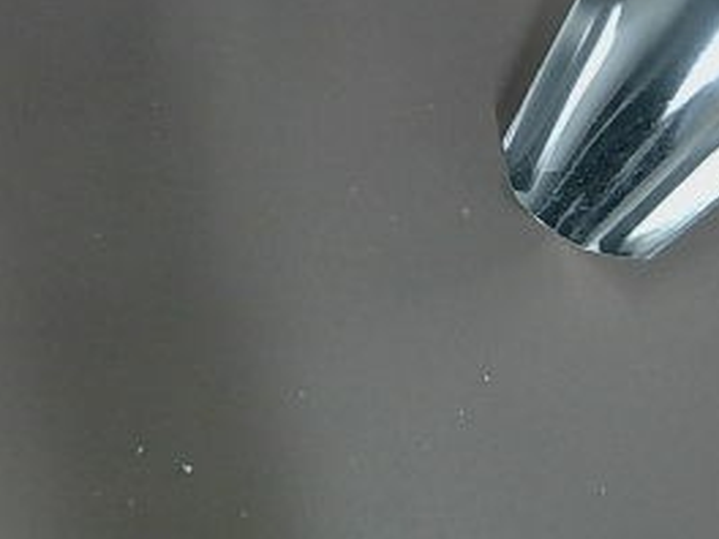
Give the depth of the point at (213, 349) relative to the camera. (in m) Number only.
0.484
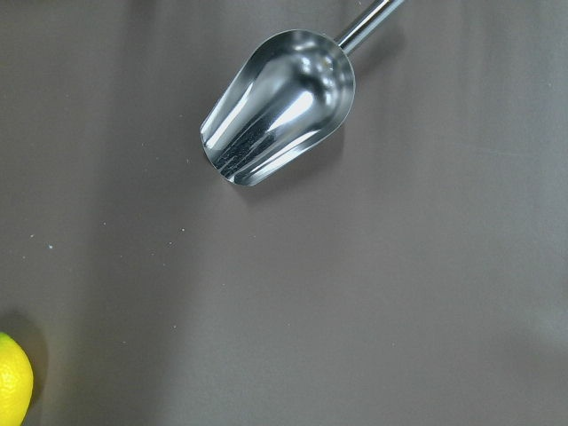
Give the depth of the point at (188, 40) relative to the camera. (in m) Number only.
0.383
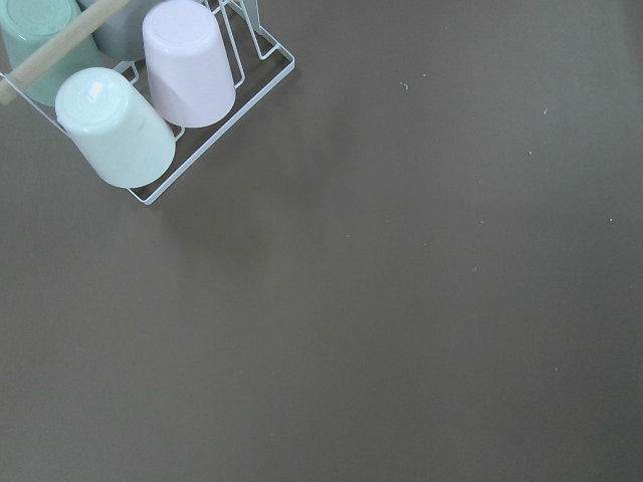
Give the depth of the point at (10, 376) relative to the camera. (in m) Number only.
0.460
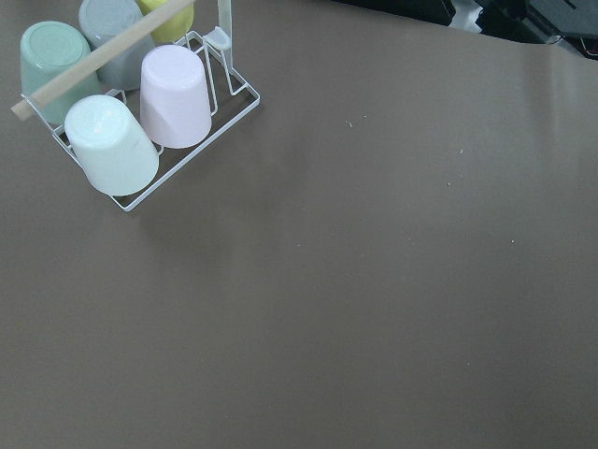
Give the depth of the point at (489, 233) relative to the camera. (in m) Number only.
0.599
